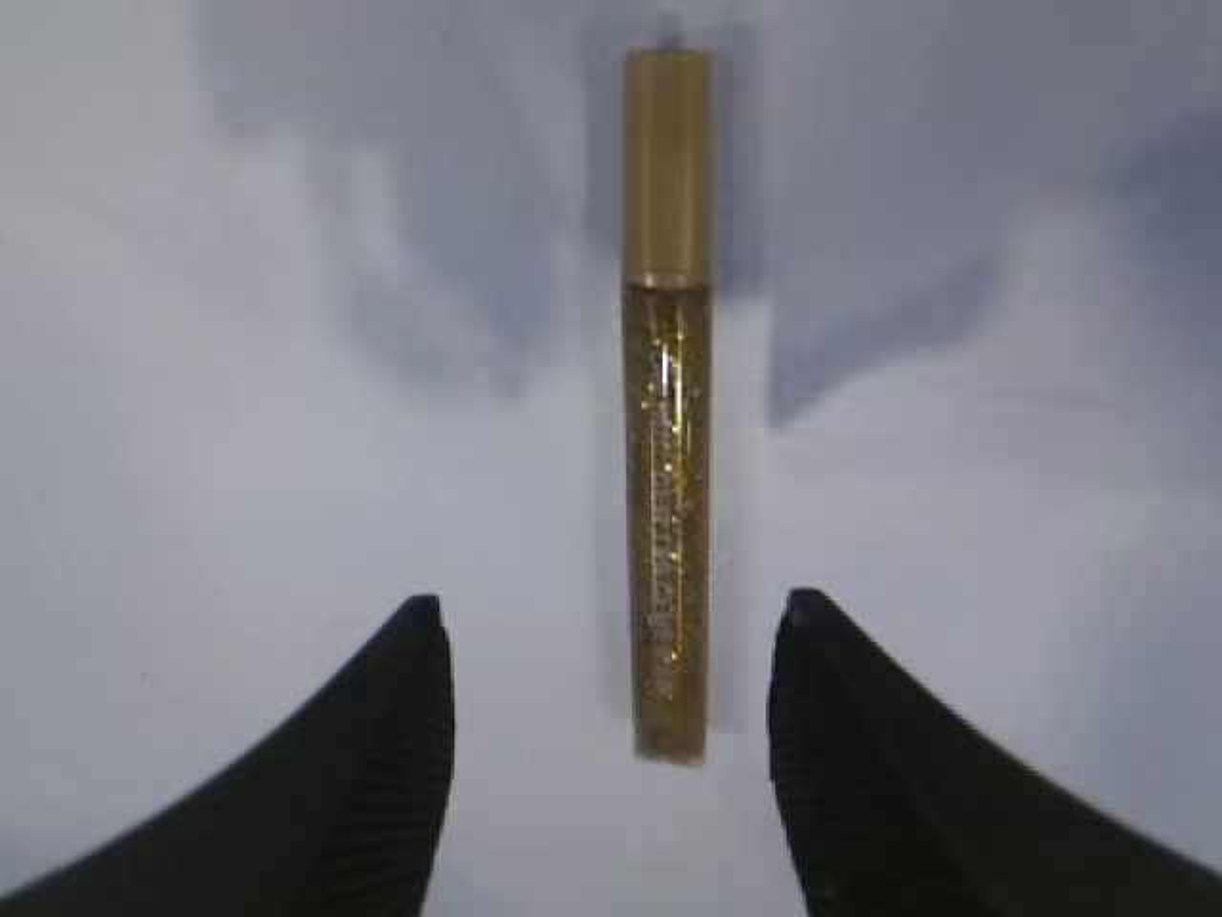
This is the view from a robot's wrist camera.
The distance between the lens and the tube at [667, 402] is 14.9 cm.
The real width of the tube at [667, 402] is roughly 1.4 cm.
